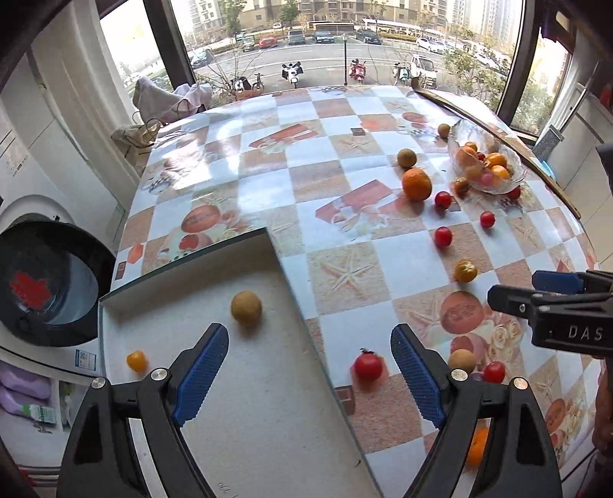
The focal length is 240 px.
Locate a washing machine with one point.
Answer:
(42, 279)

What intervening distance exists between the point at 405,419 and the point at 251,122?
1.525ft

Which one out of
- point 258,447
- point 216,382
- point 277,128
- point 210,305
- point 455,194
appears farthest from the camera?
point 277,128

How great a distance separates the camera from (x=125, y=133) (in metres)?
0.51

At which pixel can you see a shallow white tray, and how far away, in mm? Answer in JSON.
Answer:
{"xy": [268, 402], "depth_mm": 163}

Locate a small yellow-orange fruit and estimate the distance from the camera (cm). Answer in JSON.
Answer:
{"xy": [135, 360], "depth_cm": 16.9}

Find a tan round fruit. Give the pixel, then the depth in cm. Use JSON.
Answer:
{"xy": [246, 303], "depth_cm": 18.1}

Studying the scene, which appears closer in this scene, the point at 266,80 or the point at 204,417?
the point at 204,417

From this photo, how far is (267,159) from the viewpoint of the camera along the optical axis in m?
0.30

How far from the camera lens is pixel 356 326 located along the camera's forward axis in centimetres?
19.1

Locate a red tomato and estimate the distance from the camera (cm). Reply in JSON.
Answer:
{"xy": [369, 365], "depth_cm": 15.9}

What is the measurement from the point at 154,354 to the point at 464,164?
1.348 ft

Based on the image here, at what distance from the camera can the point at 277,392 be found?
16.6 centimetres

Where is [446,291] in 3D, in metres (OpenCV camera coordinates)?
(0.130, 0.028, 0.196)

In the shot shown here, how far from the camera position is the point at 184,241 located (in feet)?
0.81

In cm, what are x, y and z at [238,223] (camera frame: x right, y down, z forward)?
(-7.8, -4.2, 25.0)

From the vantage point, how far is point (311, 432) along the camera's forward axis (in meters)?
0.15

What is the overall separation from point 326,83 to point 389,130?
3088 mm

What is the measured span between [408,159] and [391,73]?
3520 mm

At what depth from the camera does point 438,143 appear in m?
0.30

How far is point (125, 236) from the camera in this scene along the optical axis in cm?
26.5

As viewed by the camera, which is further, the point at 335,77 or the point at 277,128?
the point at 335,77
